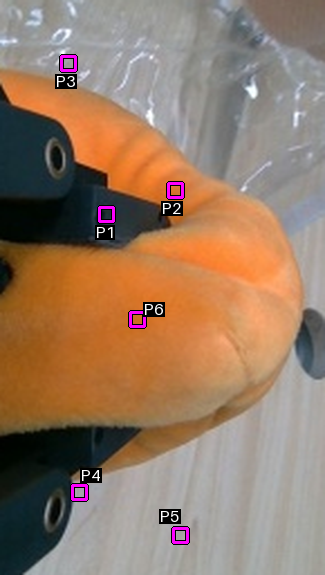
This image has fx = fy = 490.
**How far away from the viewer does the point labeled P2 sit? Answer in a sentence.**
I'd estimate 122 mm.

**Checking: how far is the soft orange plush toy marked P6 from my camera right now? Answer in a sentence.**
It's about 72 mm away.

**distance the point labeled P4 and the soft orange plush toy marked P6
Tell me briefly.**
~166 mm

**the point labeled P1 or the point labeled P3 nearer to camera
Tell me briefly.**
The point labeled P1, I think.

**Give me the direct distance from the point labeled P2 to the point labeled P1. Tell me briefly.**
Around 47 mm, point to point.

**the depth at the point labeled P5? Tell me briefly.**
Somewhere near 242 mm.

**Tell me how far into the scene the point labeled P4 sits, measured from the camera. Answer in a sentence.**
I'd say 212 mm.

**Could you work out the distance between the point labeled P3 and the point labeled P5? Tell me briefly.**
Just about 244 mm.

